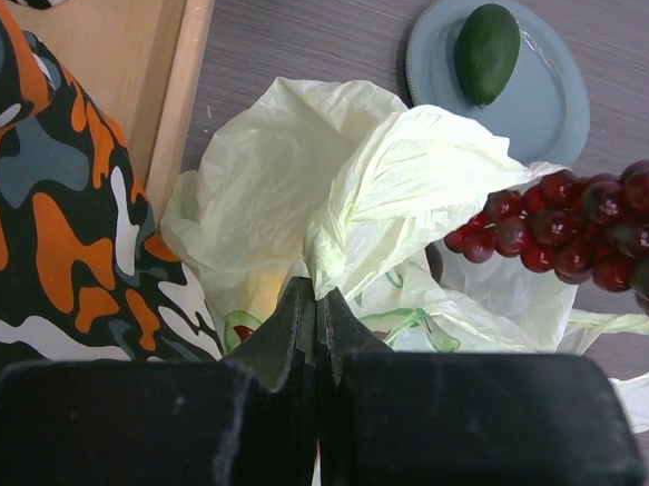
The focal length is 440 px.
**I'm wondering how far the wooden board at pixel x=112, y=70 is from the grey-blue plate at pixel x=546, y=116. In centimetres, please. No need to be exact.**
about 42cm

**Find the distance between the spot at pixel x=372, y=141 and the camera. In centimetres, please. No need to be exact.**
about 15cm

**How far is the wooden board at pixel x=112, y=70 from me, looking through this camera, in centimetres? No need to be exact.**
about 34cm

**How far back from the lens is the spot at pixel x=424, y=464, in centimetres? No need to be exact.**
about 3cm

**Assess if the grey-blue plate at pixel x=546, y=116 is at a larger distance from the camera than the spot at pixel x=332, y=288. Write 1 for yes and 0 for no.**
1

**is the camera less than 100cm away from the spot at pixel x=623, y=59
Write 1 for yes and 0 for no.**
1

